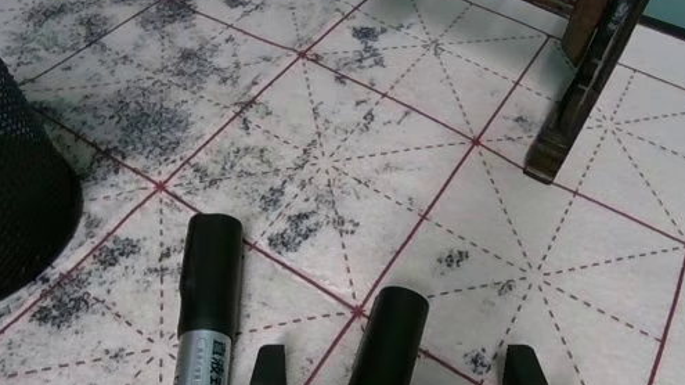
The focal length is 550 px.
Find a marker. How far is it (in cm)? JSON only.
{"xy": [212, 255], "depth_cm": 19.0}
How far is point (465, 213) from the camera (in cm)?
22.4
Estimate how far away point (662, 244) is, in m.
0.220
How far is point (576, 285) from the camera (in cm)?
20.7
